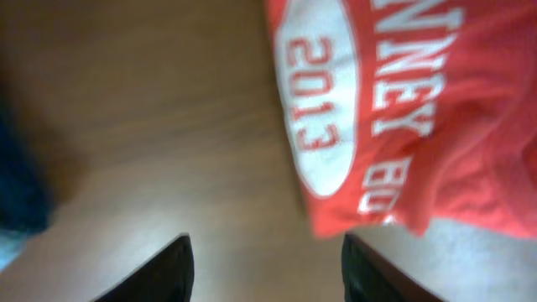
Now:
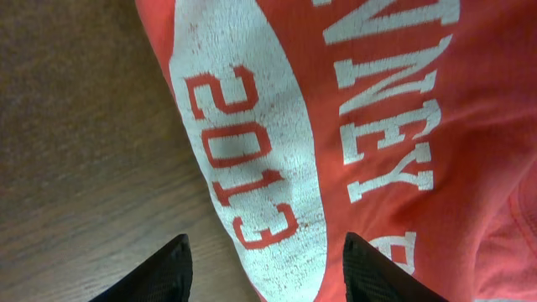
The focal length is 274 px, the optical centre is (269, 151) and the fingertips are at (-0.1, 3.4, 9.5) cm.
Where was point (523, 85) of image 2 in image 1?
[506, 74]
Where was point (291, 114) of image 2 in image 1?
[348, 70]
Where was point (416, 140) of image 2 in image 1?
[423, 100]
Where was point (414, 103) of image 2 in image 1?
[426, 75]
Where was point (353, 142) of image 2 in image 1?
[382, 94]
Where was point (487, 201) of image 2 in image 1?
[460, 147]
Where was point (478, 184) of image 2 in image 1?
[459, 136]
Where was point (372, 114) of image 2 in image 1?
[398, 78]
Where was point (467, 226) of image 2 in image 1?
[444, 159]
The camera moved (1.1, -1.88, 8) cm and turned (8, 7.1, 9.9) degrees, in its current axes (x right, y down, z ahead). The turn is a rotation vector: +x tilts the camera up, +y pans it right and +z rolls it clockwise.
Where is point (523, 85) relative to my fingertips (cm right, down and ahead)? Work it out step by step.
In image 1: (506, 74)
Lens distortion: small
With the camera's turn undone = (506, 74) rotated by (-8, -7.1, -9.9) degrees = (434, 87)
Parallax in x = 434 - 523 = -89 px
Pixels from centre = 434 - 269 = 165 px
Depth = (focal length * move right - pixels from centre * move ahead) / parallax = (274 * 1.1 - 165 * 8) / (-89) = (301.4 - 1320) / (-89) = -1018.6 / (-89) = 11.4 cm
Right of the camera = (x - centre x) * depth / focal length = (523 - 269) * 11.4 / 274 = 10.6 cm
Down from the camera = (y - centre y) * depth / focal length = (85 - 151) * 11.4 / 274 = -2.7 cm
Offset = (right, down, depth) - fingertips = (10.6, -2.7, 11.4) - (-0.1, 3.4, 9.5) = (10.7, -6.1, 1.9) cm
Is that point where the fingertips would close? no
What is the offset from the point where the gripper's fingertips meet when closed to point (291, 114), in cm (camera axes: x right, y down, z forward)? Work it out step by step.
In image 1: (348, 70)
Lens distortion: small, but the shift is too small to rely on once the turn is undone
Depth: about 10.4 cm
Right of the camera = (x - centre x) * depth / focal length = (291 - 269) * 10.4 / 274 = 0.8 cm
Down from the camera = (y - centre y) * depth / focal length = (114 - 151) * 10.4 / 274 = -1.4 cm
Offset = (right, down, depth) - fingertips = (0.8, -1.4, 10.4) - (-0.1, 3.4, 9.5) = (0.9, -4.8, 0.9) cm
Is that point where the fingertips would close? no
